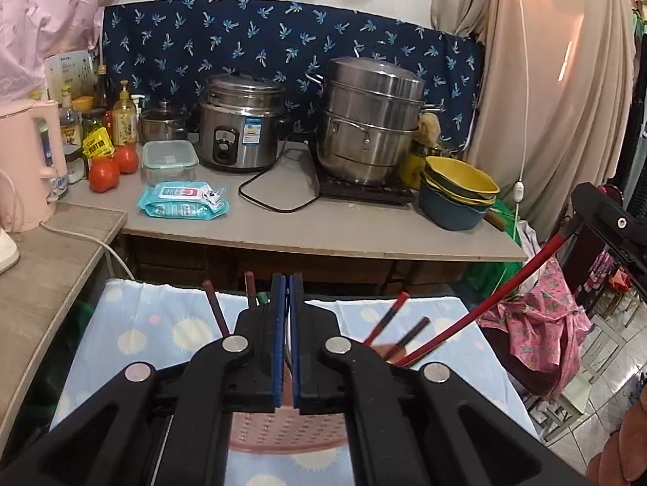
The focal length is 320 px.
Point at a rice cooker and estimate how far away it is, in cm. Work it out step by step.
Pixel: (238, 128)
Opposite edges: (232, 173), (246, 76)
Size in the image = √((246 − 232)² + (173 − 76)²) = 98 px
Real size ≈ 27.0 cm
Depth = focal length × real size / size in the image = 320 × 27.0 / 98 = 88.2 cm
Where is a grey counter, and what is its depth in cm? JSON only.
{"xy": [338, 235], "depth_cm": 69.5}
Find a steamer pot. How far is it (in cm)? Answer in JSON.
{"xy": [372, 123], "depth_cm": 75.5}
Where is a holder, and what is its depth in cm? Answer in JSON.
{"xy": [287, 433], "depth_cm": 25.8}
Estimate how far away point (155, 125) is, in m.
0.948
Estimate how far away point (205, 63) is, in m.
1.013
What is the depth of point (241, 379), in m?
0.068
